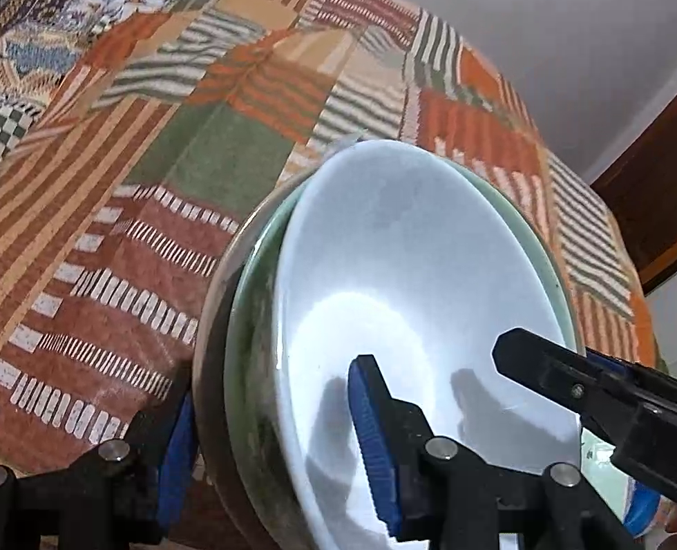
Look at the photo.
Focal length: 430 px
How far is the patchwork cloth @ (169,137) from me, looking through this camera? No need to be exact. 282 millimetres.
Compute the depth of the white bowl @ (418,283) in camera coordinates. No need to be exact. 159 millimetres.
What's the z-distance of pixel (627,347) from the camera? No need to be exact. 373 millimetres.
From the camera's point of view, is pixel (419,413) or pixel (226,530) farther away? Pixel (226,530).
